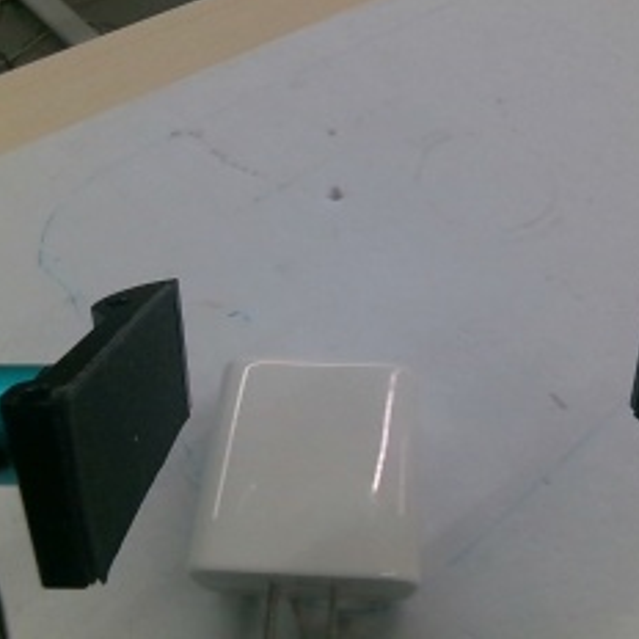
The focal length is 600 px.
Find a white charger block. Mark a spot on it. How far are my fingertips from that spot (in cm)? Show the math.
Where the fingertips would meet: at (412, 342), depth ≈ 11.2 cm
White charger block: at (307, 516), depth ≈ 11.6 cm
Forward = object depth - fingertip depth = 11.6 - 11.2 = 0.4 cm
Right of the fingertips ≈ -2.0 cm
Down from the fingertips ≈ 3.4 cm
Straight-line distance = √(forward² + right² + down²) = √(0.4² + (-2.0)² + 3.4²) = 4.0 cm
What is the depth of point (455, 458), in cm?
15.2
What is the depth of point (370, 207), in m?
0.207
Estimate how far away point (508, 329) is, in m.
0.176
